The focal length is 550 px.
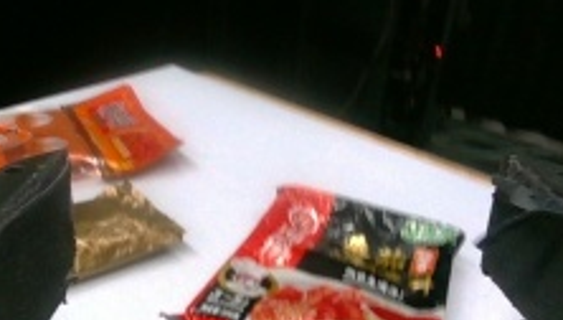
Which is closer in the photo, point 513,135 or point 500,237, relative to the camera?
point 500,237

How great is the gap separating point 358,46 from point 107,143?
1.270 m

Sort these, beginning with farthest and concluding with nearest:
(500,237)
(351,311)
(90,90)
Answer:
(90,90) → (351,311) → (500,237)

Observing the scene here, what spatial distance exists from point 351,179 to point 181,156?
0.174 meters

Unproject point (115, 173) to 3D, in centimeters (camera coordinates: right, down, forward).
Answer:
(-15.8, 1.3, 51.0)

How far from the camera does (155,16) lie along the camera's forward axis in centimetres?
157.3

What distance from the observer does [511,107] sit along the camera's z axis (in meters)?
2.286

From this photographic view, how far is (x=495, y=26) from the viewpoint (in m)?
2.208

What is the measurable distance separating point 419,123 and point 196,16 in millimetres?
828

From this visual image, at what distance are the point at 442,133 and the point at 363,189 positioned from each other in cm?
180.9

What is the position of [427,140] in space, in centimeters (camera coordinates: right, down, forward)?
(49.8, -6.6, 197.2)

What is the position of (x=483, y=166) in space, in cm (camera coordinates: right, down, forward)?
(70.6, 2.2, 203.4)

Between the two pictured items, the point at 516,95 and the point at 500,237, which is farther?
the point at 516,95

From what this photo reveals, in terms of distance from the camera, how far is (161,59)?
165.8 centimetres

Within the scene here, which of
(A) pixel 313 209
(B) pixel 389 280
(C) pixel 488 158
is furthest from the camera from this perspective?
(C) pixel 488 158

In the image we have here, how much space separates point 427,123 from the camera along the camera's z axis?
191.4cm

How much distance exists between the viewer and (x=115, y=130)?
22.95 inches

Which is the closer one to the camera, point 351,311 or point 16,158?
point 351,311

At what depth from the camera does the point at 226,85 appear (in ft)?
2.524

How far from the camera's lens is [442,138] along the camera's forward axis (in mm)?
2210

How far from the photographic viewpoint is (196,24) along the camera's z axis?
5.639 ft

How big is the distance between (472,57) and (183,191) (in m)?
2.034

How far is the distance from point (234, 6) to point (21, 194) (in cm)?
169.9
